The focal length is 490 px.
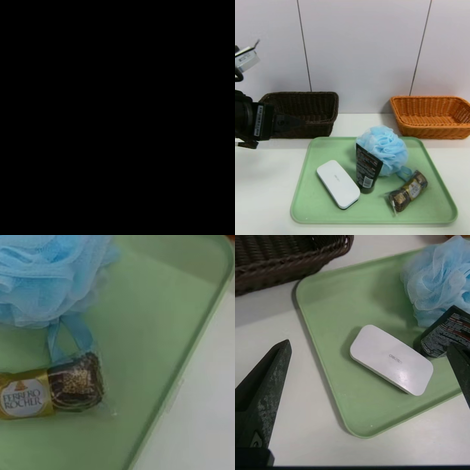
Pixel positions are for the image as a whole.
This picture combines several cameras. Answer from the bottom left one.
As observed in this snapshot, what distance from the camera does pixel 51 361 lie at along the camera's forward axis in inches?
15.98

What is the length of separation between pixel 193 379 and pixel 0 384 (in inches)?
5.94

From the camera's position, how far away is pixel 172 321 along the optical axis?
418mm

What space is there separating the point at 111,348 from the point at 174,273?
85 millimetres

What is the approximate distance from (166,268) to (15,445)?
0.196 metres

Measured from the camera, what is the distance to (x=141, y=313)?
1.381ft

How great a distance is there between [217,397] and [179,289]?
0.095 meters

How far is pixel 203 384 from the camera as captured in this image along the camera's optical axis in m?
0.402

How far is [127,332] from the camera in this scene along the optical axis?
0.415 metres

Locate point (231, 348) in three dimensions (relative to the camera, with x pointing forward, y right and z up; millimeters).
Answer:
(412, 87, 3)

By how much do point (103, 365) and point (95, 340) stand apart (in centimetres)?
2.3

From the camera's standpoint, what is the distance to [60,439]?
0.384 m

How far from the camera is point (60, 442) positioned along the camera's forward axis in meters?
0.383

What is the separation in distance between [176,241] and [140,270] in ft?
0.137

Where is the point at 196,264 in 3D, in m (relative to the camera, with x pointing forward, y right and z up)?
(0.436, 0.064, 0.074)

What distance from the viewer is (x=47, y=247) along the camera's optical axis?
1.129 ft

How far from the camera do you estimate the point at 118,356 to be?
1.336 ft

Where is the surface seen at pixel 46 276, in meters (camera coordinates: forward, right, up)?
(0.342, -0.050, 0.054)
